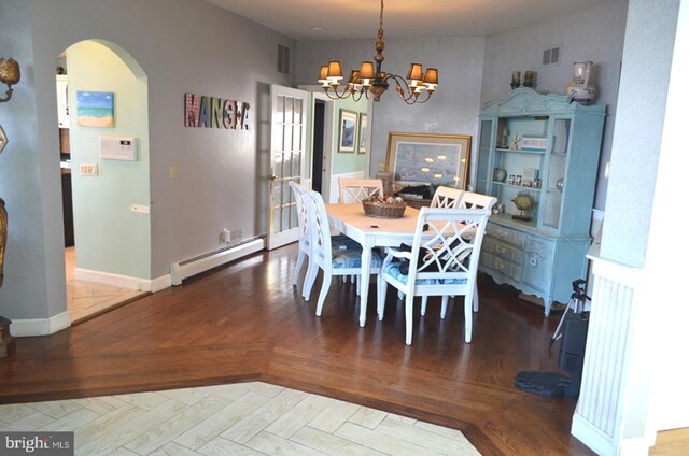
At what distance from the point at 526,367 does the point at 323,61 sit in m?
4.70

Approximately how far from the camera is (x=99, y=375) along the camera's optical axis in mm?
2934

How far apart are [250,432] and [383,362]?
1.08 metres

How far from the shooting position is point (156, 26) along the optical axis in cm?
425

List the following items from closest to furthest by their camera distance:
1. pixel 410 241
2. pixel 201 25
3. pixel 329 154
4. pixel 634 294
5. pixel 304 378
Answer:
1. pixel 634 294
2. pixel 304 378
3. pixel 410 241
4. pixel 201 25
5. pixel 329 154

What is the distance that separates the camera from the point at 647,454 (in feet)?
7.63

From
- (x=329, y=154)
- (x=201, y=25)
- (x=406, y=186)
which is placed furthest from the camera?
(x=329, y=154)

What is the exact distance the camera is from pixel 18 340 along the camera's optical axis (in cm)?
333

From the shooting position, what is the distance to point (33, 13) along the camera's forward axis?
10.2 feet

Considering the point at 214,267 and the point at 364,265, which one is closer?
the point at 364,265

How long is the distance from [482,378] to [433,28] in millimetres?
3998

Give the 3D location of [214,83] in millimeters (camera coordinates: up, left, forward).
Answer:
(1428, 1279, 5074)

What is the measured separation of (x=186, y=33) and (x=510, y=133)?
329cm

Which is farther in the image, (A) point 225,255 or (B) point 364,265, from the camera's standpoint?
(A) point 225,255

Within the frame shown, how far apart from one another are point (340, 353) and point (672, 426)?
6.14 feet

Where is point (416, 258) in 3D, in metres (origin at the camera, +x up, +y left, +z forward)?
(-0.21, -0.49, 3.50)

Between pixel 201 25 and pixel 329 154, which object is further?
pixel 329 154

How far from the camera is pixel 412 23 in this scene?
17.8 ft

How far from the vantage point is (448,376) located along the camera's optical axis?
3141mm

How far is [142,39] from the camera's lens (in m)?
4.09

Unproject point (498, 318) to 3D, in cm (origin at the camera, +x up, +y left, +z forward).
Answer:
(-75, -127, 422)

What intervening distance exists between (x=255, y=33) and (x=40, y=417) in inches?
177

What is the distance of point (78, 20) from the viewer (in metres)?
3.48
